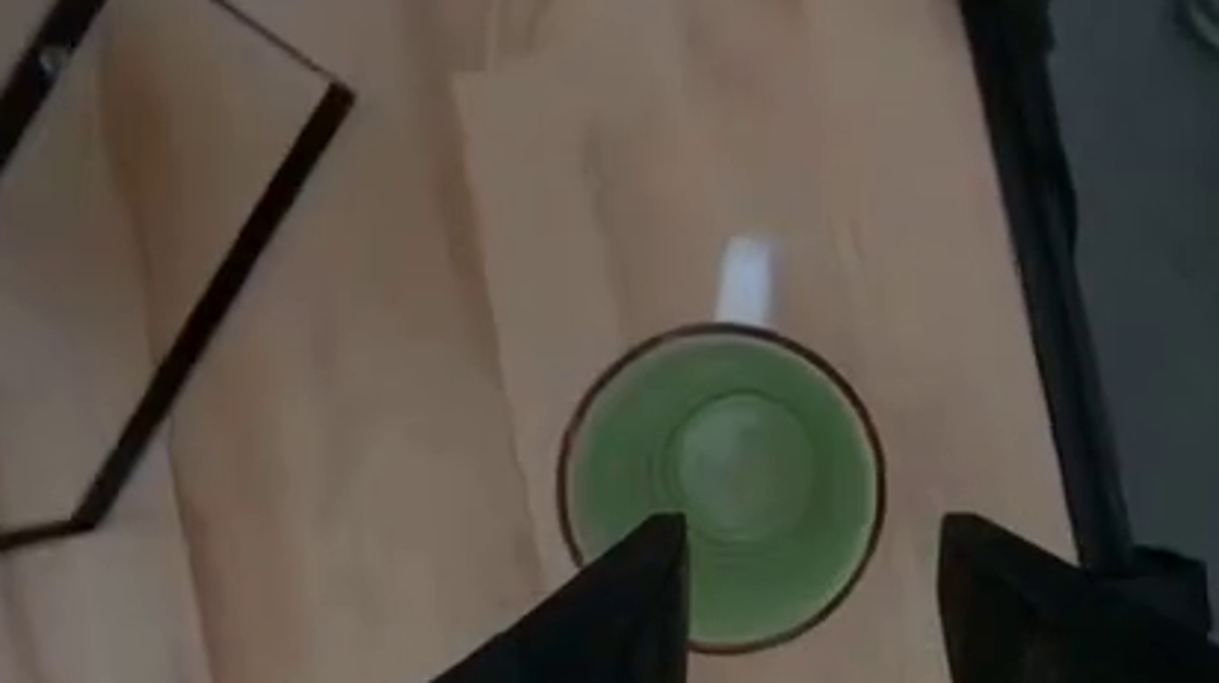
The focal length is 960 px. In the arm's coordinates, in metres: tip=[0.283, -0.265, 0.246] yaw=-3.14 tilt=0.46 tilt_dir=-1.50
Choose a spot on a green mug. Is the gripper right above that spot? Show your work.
Green mug: pixel (720, 486)
Spot straight below the gripper: (799, 531)
Offset right in the image ~ -0.023 m
Offset up in the image ~ 0.013 m
Image right, in the arm's axes = (cos(yaw), sin(yaw)) = (cos(-3.14), sin(-3.14)) = (-1.000, -0.002)
Image up, in the arm's axes = (-sin(yaw), cos(yaw)) = (0.002, -1.000)
Move = offset right * image right + offset up * image up = -0.023 * (-1.000, -0.002) + 0.013 * (0.002, -1.000) = (0.023, -0.013) m
Target = tip + move = (0.283, -0.265) + (0.023, -0.013) = (0.306, -0.278) m
Distance to move = sqrt(0.023**2 + (-0.013)**2) = 0.026 m
Lined up (within 0.02 m)? 0.026 >= 0.02, so no
